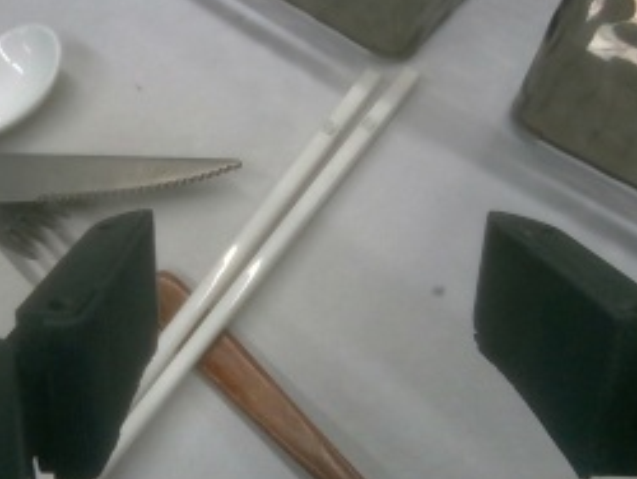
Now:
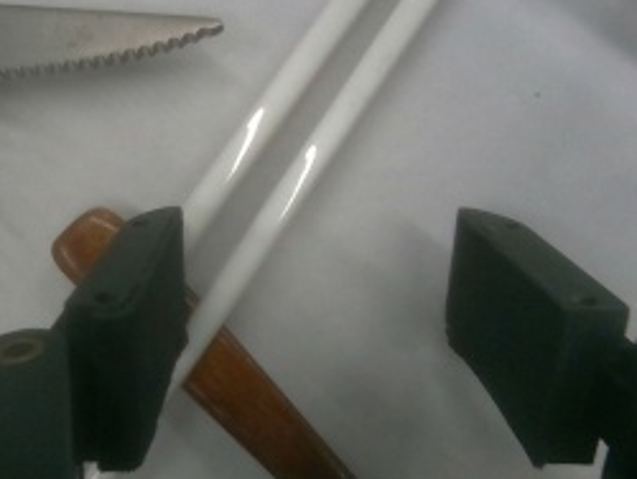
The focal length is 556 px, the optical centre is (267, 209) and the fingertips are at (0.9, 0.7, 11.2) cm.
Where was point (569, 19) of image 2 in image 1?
[454, 155]
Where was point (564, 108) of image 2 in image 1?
[456, 207]
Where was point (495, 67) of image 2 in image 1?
[408, 184]
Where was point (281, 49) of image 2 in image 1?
[276, 177]
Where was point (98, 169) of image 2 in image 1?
[163, 250]
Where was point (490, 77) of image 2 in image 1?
[405, 189]
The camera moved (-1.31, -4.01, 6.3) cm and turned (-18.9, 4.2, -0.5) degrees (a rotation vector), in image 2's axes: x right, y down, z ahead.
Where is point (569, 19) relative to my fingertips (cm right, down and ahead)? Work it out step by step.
In image 1: (454, 155)
Lens distortion: small
Corrected for the turn = (454, 155) rotated by (18.9, -4.2, 0.5) degrees = (425, -38)
Parallax in x = 425 - 569 = -144 px
Pixels from centre = 425 - 267 = 158 px
Depth = (focal length * move right - pixels from centre * move ahead) / parallax = (556 * (-1.31) - 158 * 6.3) / (-144) = (-728.36 - 995.4) / (-144) = -1723.76 / (-144) = 12.0 cm
Right of the camera = (x - centre x) * depth / focal length = (569 - 267) * 12.0 / 556 = 6.5 cm
Down from the camera = (y - centre y) * depth / focal length = (19 - 209) * 12.0 / 556 = -4.1 cm
Offset = (right, down, depth) - fingertips = (6.5, -4.1, 12.0) - (0.9, 0.7, 11.2) = (5.6, -4.8, 0.8) cm
Is that point where the fingertips would close? no
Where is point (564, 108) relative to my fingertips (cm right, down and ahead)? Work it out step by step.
In image 1: (456, 207)
Lens distortion: small
Corrected for the turn = (456, 207) rotated by (18.9, -4.2, 0.5) degrees = (421, 20)
Parallax in x = 421 - 564 = -143 px
Pixels from centre = 421 - 267 = 154 px
Depth = (focal length * move right - pixels from centre * move ahead) / parallax = (556 * (-1.31) - 154 * 6.3) / (-143) = (-728.36 - 970.2) / (-143) = -1698.56 / (-143) = 11.9 cm
Right of the camera = (x - centre x) * depth / focal length = (564 - 267) * 11.9 / 556 = 6.4 cm
Down from the camera = (y - centre y) * depth / focal length = (108 - 209) * 11.9 / 556 = -2.2 cm
Offset = (right, down, depth) - fingertips = (6.4, -2.2, 11.9) - (0.9, 0.7, 11.2) = (5.5, -2.9, 0.7) cm
Is that point where the fingertips would close? no
